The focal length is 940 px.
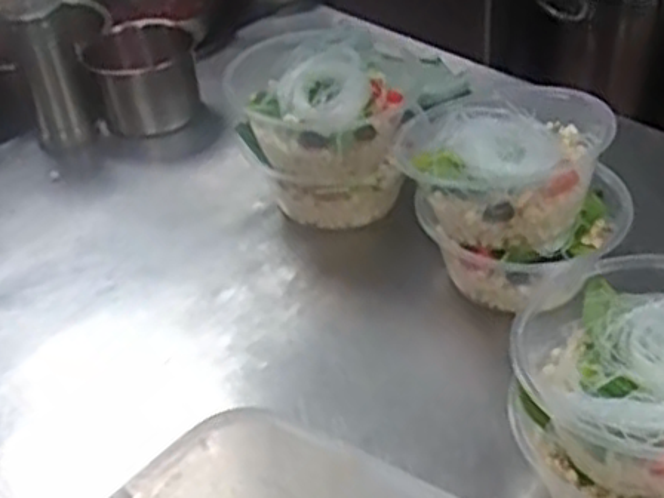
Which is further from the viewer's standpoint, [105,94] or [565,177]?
[105,94]

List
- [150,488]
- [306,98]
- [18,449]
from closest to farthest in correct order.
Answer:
[150,488]
[18,449]
[306,98]

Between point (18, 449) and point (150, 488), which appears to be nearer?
point (150, 488)

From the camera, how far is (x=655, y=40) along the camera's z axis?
1.779 meters

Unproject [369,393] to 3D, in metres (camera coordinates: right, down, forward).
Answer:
(0.028, 0.107, 0.691)

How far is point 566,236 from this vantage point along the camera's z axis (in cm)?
72.0

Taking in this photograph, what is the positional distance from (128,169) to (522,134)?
1.356 ft

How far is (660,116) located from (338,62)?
1284mm

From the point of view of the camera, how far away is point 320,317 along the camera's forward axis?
2.465 feet

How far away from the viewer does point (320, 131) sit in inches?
29.50

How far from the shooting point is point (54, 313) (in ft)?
2.506

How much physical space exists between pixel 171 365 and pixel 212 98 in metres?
0.447

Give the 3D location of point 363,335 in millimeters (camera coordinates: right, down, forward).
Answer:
(25, 68, 739)

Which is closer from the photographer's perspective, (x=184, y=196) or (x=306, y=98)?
(x=306, y=98)

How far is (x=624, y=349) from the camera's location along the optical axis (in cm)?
53.7

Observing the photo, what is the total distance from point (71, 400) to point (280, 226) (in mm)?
258

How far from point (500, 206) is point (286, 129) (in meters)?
0.192

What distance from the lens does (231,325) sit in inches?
29.01

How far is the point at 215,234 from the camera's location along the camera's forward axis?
0.836 metres

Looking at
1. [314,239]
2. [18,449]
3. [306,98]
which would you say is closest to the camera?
[18,449]

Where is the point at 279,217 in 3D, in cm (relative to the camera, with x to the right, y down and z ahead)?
(-4.9, -2.9, 86.5)

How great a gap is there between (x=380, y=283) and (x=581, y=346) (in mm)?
268

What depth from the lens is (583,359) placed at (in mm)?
553
